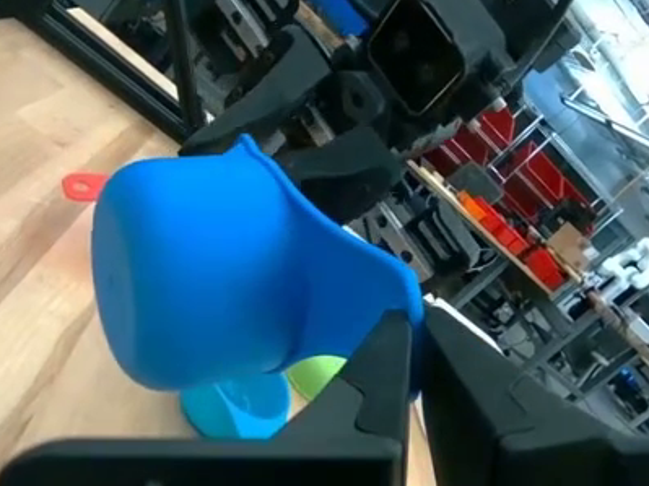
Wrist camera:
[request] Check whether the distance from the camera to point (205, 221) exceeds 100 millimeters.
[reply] Yes.
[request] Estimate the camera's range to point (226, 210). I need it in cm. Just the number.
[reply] 14.1
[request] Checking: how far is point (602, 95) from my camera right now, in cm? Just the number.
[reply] 449.2
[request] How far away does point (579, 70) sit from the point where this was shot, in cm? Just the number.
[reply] 446.0
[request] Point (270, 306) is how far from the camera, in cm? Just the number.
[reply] 13.7
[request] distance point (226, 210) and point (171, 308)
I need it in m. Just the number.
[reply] 0.029
